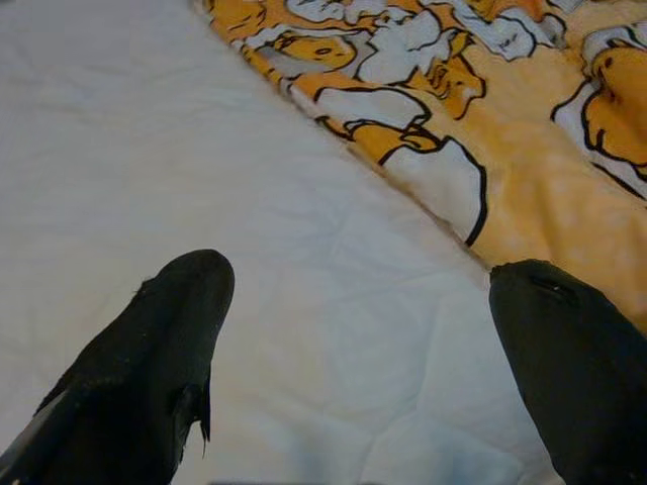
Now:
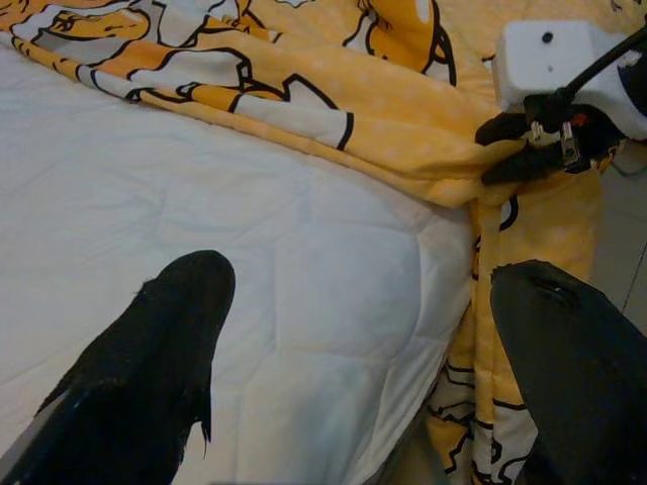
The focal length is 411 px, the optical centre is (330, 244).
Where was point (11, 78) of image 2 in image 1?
[235, 79]
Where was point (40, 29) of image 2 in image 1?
[266, 42]
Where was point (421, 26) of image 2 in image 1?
out of view
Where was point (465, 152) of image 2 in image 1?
out of view
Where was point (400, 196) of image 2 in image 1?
hidden
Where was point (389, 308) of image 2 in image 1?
hidden
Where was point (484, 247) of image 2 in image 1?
out of view
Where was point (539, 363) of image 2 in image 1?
on the gripper
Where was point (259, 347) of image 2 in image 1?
[395, 401]
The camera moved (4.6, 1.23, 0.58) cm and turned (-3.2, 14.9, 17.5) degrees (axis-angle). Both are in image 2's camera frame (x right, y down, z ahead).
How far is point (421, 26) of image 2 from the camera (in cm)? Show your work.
Same point in image 1: out of view, so can't triangulate
Estimated depth ~ 40.1 cm
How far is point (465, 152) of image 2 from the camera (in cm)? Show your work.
Same point in image 1: out of view, so can't triangulate
Estimated depth ~ 32.4 cm
